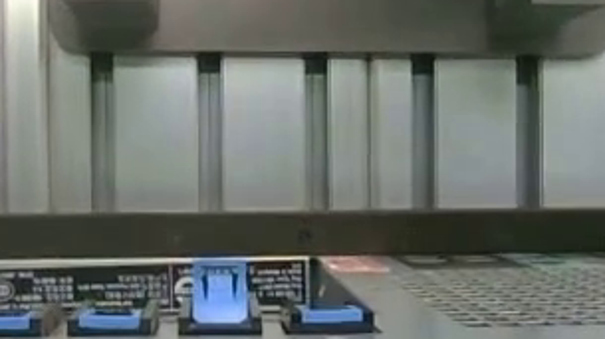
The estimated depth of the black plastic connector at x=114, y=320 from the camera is 143 millimetres.
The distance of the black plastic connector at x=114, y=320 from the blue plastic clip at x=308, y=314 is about 36 millimetres.
